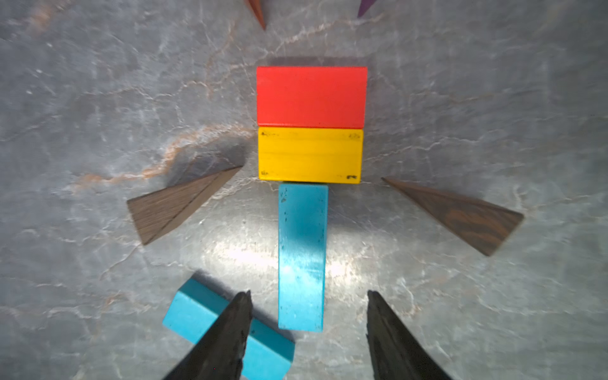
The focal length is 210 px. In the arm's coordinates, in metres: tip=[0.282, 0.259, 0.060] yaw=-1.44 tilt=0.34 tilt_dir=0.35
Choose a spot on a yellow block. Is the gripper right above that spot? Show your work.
Yellow block: pixel (300, 155)
Spot straight below the gripper: (309, 266)
Offset right in the image ≈ -0.006 m
Offset up in the image ≈ 0.063 m
Image right, in the arm's axes = (cos(yaw), sin(yaw)) = (cos(-1.44), sin(-1.44)) = (0.130, -0.991)
Image up, in the arm's axes = (-sin(yaw), cos(yaw)) = (0.991, 0.130)
Move = offset right × image right + offset up × image up = -0.006 × (0.130, -0.991) + 0.063 × (0.991, 0.130) = (0.062, 0.014) m
New position = tip + move = (0.282, 0.259) + (0.062, 0.014) = (0.344, 0.273) m
Distance to move = √(0.062² + 0.014²) = 0.064 m
Lined up (within 0.02 m)? 0.064 ≥ 0.02, so no
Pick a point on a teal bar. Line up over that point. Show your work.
Teal bar: pixel (302, 199)
Spot straight below the gripper: (309, 266)
Offset right in the image ≈ -0.004 m
Offset up in the image ≈ 0.040 m
Image right, in the arm's axes = (cos(yaw), sin(yaw)) = (cos(-1.44), sin(-1.44)) = (0.130, -0.991)
Image up, in the arm's axes = (-sin(yaw), cos(yaw)) = (0.991, 0.130)
Move = offset right × image right + offset up × image up = -0.004 × (0.130, -0.991) + 0.040 × (0.991, 0.130) = (0.039, 0.009) m
New position = tip + move = (0.282, 0.259) + (0.039, 0.009) = (0.321, 0.268) m
Distance to move = √(0.039² + 0.009²) = 0.040 m
Lined up before moving (within 0.02 m)? 0.040 ≥ 0.02, so no
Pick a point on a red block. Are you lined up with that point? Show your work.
Red block: pixel (305, 97)
Spot straight below the gripper: (309, 266)
Offset right in the image ≈ -0.003 m
Offset up in the image ≈ 0.093 m
Image right, in the arm's axes = (cos(yaw), sin(yaw)) = (cos(-1.44), sin(-1.44)) = (0.130, -0.991)
Image up, in the arm's axes = (-sin(yaw), cos(yaw)) = (0.991, 0.130)
Move = offset right × image right + offset up × image up = -0.003 × (0.130, -0.991) + 0.093 × (0.991, 0.130) = (0.092, 0.015) m
New position = tip + move = (0.282, 0.259) + (0.092, 0.015) = (0.374, 0.274) m
Distance to move = √(0.092² + 0.015²) = 0.093 m
Lined up (within 0.02 m)? 0.093 ≥ 0.02, so no
